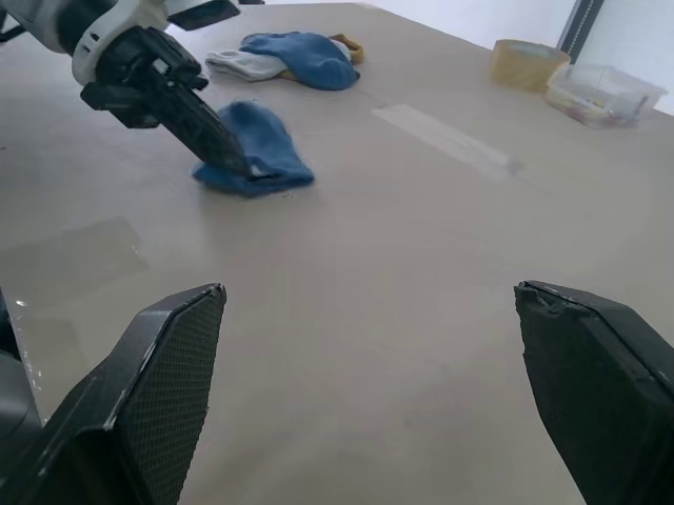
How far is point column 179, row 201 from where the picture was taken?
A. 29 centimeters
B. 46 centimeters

A

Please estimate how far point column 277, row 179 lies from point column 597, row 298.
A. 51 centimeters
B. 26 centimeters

B

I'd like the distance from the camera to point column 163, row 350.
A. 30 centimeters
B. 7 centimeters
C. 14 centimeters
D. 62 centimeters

B

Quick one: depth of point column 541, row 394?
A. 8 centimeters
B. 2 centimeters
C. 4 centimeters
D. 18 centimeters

A

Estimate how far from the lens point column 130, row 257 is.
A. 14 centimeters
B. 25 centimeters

B

